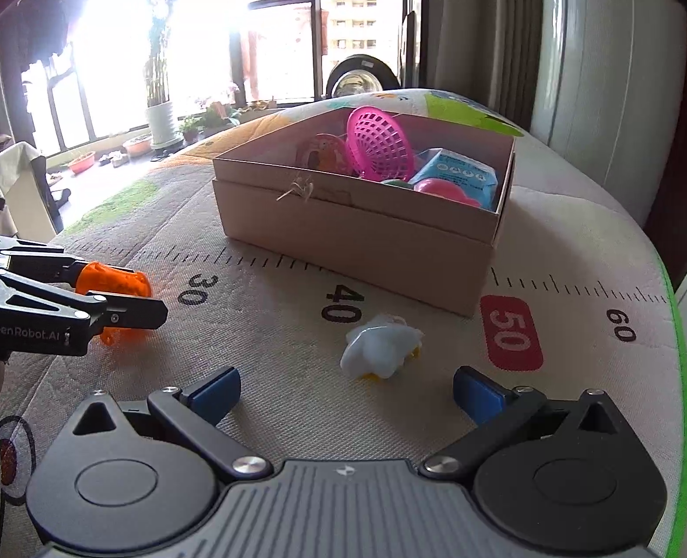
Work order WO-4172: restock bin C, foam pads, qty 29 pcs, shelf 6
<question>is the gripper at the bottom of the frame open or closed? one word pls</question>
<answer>Open</answer>
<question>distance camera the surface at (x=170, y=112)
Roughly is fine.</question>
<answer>218 centimetres.</answer>
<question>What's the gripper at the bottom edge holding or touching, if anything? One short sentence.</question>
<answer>It doesn't appear to be holding or touching anything.</answer>
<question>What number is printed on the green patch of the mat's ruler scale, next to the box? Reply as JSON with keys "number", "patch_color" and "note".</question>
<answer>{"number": 50, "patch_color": "red", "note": "The patch behind the number is red, not green."}</answer>
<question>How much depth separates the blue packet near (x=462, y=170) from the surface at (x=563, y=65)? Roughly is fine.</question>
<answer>17 centimetres.</answer>
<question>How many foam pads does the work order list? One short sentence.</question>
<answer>The work order lists 29 pcs of foam pads.</answer>
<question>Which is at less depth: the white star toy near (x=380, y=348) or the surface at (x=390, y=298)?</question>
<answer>The white star toy near (x=380, y=348).</answer>
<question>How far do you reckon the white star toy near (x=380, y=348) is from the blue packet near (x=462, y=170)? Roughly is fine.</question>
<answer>17 centimetres.</answer>
